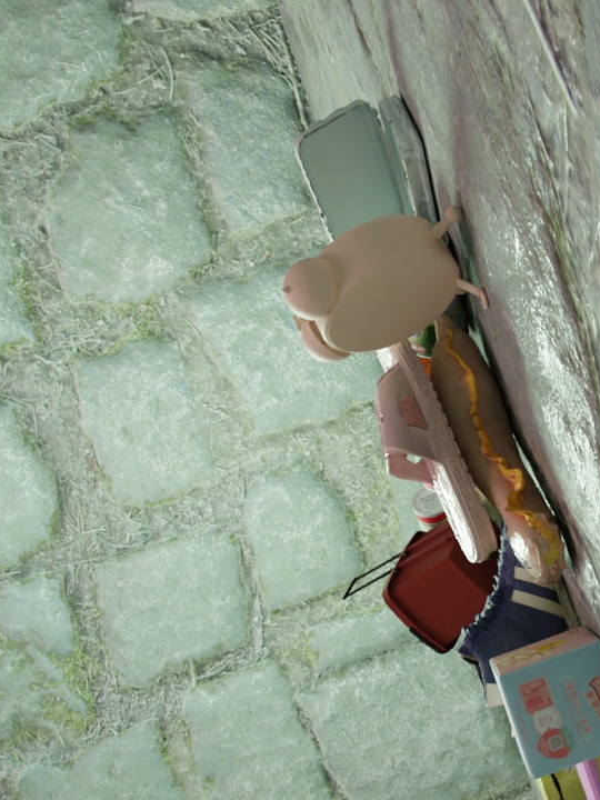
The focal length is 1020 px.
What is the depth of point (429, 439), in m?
0.92
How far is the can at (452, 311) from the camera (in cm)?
100.2
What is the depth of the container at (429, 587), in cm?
128.2
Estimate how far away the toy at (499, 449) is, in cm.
92.3
